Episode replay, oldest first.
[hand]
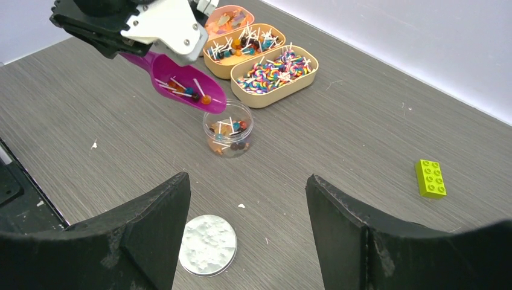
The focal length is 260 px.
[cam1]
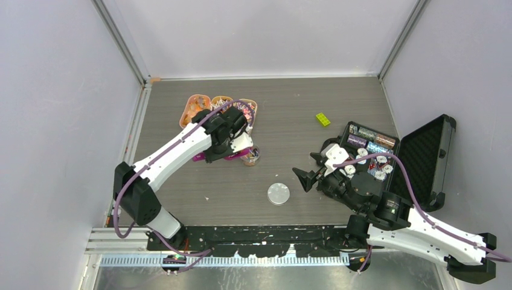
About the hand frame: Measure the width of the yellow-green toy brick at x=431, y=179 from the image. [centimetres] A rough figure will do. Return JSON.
{"estimate_cm": 4}

